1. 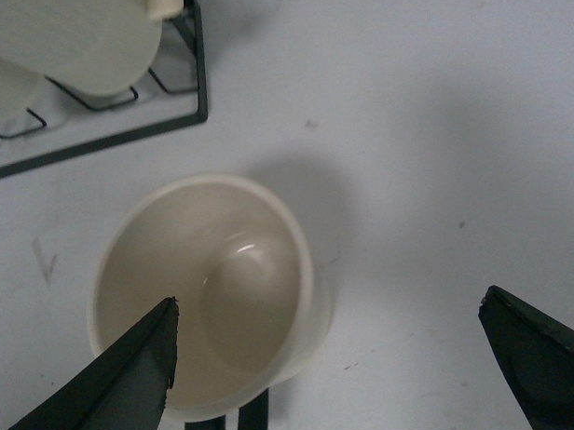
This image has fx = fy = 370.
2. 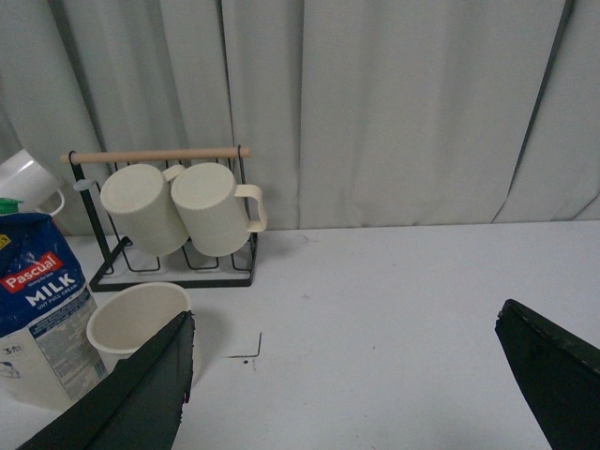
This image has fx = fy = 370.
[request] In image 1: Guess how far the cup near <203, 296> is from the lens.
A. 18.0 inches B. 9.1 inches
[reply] B
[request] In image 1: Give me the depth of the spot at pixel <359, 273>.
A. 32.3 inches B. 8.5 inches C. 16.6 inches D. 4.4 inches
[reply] B
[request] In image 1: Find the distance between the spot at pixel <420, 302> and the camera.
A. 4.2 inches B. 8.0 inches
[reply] B
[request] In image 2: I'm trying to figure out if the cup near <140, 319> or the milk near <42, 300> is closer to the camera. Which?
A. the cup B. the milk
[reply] B
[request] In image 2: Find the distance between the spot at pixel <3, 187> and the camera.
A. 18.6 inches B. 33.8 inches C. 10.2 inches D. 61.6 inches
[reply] A
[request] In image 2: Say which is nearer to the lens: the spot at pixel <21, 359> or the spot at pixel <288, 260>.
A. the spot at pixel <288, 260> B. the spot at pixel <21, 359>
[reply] B
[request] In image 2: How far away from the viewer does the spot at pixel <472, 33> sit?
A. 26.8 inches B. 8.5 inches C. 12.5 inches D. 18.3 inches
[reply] D
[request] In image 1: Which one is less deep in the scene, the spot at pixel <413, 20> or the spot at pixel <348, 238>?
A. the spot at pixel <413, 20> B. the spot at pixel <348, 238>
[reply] B
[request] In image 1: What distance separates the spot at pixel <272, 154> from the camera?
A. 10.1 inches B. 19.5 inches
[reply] A
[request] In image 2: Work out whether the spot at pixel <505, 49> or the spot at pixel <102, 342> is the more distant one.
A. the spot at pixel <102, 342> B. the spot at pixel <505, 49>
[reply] B
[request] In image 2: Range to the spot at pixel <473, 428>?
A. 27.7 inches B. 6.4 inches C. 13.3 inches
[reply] C
